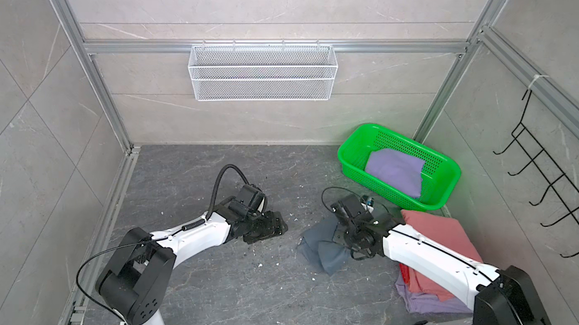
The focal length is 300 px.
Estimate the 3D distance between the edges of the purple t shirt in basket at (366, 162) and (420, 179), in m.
0.194
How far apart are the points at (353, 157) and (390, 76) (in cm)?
31.7
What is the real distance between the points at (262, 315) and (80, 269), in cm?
52.6
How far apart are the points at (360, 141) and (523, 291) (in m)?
0.786
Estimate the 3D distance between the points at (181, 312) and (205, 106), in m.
0.698
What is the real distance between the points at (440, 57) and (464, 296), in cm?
80.8
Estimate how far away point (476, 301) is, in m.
0.432
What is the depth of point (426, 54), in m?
0.971
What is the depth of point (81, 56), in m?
0.929
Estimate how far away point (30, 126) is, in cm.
74.6
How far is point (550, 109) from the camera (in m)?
0.678
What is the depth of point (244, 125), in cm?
119.8
